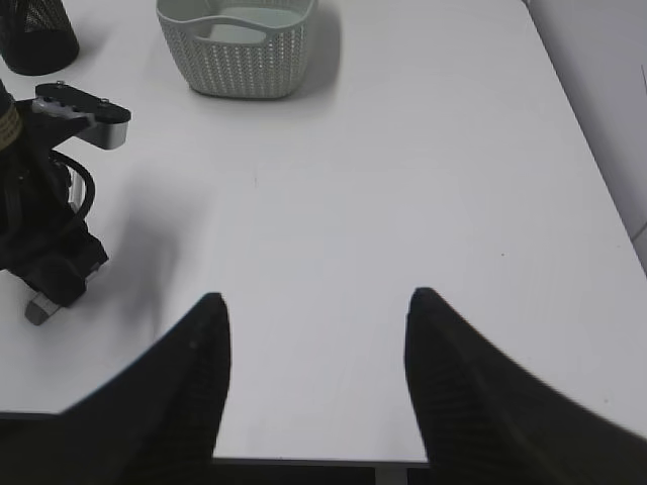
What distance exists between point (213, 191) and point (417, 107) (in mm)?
227

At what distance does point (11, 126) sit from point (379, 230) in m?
0.27

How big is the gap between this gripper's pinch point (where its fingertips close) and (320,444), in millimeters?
221

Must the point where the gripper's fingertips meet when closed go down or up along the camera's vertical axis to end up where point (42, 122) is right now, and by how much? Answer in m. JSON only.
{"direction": "up", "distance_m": 0.084}

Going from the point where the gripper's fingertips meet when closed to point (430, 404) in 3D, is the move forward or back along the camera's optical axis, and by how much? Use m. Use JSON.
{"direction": "back", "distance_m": 0.019}

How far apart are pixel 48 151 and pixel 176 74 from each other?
0.28 m

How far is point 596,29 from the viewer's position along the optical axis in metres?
0.51

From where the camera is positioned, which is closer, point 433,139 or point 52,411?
point 52,411

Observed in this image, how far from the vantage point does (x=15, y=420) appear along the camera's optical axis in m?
0.32

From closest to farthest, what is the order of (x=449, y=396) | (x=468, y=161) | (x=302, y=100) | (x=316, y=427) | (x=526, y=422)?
(x=526, y=422), (x=449, y=396), (x=316, y=427), (x=468, y=161), (x=302, y=100)

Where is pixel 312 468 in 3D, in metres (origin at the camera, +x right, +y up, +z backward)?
(-0.008, -0.153, -0.312)

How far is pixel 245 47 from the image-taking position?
460mm

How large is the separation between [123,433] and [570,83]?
59.9 centimetres

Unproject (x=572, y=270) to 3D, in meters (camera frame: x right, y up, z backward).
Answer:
(0.196, -0.037, -0.397)

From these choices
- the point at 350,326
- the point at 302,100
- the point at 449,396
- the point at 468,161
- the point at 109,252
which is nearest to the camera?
the point at 449,396

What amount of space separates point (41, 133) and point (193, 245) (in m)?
0.15

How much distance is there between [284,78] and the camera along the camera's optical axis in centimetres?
49.6

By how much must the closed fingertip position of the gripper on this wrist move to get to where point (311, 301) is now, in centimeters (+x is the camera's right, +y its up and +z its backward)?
(-0.9, -3.3, -25.1)

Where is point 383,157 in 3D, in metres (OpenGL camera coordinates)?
(0.055, 0.063, -0.469)

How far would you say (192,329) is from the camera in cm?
9.7

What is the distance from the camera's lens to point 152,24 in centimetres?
59.2

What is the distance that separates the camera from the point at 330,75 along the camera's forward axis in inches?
21.39

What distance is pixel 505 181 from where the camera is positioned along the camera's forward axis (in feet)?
1.49

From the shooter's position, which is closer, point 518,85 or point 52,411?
point 52,411

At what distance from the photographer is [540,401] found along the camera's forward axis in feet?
0.24

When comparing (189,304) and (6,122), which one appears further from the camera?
(189,304)

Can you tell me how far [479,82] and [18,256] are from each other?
0.46 meters
